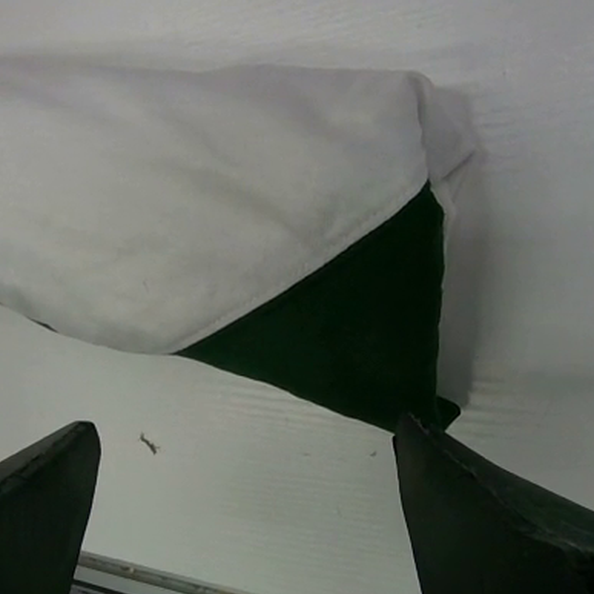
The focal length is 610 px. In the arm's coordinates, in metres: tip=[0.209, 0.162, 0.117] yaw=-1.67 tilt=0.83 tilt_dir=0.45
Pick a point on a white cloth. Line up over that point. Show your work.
White cloth: pixel (132, 207)
Spot straight below the gripper: (332, 386)
Gap right in the image ~ -0.067 m
Gap up in the image ~ 0.058 m
Image right, in the arm's axes = (cos(yaw), sin(yaw)) = (cos(-1.67), sin(-1.67)) = (-0.099, -0.995)
Image up, in the arm's axes = (-sin(yaw), cos(yaw)) = (0.995, -0.099)
Move = gap right * image right + gap up * image up = -0.067 * (-0.099, -0.995) + 0.058 * (0.995, -0.099) = (0.064, 0.061) m
Target = tip + move = (0.209, 0.162) + (0.064, 0.061) = (0.273, 0.223) m
Length of the move = sqrt(0.064**2 + 0.061**2) = 0.088 m
Lined up to begin with (within 0.02 m)? 0.088 >= 0.02, so no
